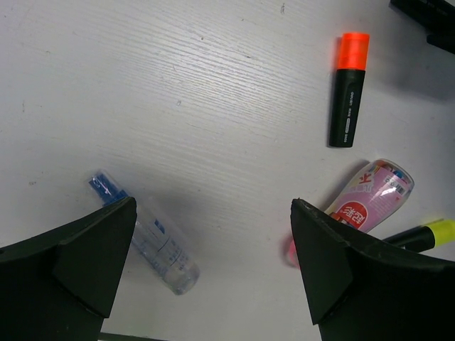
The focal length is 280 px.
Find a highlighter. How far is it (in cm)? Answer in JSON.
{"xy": [351, 67], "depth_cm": 25.4}
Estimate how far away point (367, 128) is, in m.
0.29
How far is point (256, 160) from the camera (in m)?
0.27
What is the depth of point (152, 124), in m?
0.25
